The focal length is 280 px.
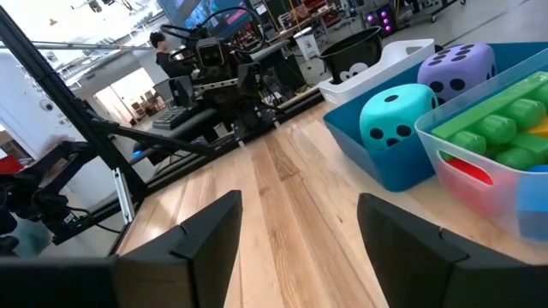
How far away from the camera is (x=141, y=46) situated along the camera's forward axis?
13.871 feet

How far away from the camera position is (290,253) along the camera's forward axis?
33.2 centimetres

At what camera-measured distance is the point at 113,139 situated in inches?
30.60

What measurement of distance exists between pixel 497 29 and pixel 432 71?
3450mm

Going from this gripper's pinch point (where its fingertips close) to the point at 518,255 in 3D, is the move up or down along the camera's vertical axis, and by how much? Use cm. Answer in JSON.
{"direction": "down", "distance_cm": 6.0}

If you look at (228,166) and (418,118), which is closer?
(418,118)

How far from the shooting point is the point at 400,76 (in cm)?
46.2

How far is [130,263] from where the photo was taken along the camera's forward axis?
3.9cm

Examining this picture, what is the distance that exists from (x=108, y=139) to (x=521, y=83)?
2.582 feet

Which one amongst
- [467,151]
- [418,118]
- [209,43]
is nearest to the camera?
[467,151]

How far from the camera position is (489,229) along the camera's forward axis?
9.65 inches

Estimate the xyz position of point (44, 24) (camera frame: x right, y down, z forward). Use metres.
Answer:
(-3.088, -1.767, 3.732)

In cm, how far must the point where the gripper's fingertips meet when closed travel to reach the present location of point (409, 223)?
4.2

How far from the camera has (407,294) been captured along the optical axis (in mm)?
74

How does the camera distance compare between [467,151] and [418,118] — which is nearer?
[467,151]

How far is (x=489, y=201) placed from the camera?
238mm

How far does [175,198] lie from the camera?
64.7 cm

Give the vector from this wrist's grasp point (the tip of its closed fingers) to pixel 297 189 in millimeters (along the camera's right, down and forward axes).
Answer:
(26, 35, 332)

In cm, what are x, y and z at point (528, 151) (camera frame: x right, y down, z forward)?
(22.2, -0.4, 24.2)

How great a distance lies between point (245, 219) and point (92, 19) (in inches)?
187.83

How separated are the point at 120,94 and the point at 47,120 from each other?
4.657 ft

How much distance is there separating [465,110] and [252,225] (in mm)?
307

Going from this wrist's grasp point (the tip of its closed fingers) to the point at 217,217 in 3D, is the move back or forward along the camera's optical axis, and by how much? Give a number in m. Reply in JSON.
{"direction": "back", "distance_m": 0.029}

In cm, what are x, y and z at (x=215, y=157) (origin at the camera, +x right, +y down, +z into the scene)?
(-15.9, 0.6, 75.4)

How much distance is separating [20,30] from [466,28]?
4.120 metres

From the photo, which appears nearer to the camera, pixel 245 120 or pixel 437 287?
pixel 437 287

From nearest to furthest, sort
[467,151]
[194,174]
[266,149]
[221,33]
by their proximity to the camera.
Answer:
[467,151], [266,149], [194,174], [221,33]
